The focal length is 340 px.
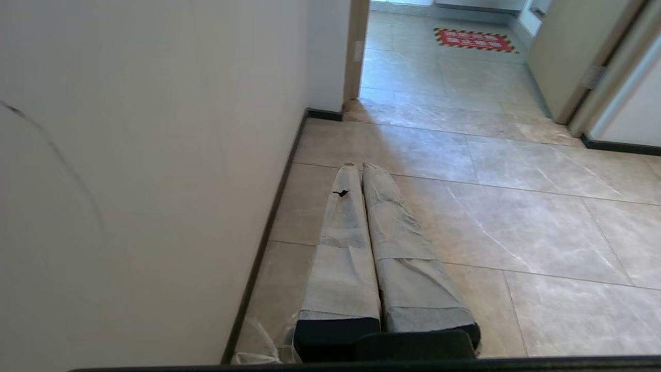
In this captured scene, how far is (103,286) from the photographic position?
1.221 ft

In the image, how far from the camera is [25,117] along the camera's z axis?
0.263 metres

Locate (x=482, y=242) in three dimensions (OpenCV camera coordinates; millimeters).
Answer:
(519, 175, 1159)

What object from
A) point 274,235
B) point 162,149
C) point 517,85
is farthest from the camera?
point 517,85

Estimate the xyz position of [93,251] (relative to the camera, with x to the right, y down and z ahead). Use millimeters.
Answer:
(-252, 63, 352)

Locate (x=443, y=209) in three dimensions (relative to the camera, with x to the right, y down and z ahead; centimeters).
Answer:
(41.8, 6.6, 126.5)

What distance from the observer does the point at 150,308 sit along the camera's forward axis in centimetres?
47.1

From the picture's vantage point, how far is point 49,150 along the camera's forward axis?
287 mm

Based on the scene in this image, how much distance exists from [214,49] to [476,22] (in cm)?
308.0

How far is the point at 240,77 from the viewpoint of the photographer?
2.337 feet

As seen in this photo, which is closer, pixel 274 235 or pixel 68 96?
pixel 68 96

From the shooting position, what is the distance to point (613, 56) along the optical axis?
1.477 m

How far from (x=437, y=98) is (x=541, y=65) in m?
0.748

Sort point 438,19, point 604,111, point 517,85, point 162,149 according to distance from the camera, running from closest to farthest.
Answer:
point 162,149 < point 604,111 < point 517,85 < point 438,19

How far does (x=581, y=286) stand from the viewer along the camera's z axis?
1053 millimetres

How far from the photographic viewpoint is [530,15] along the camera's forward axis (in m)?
2.632

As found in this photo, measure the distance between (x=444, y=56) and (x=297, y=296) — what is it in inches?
81.90

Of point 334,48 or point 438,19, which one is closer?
point 334,48

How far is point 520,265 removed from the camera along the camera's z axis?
109.9 centimetres

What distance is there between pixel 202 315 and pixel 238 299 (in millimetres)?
236

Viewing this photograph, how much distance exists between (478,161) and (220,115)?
3.991 ft

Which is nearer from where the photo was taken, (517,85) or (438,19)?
(517,85)

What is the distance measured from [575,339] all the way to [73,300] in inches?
45.10
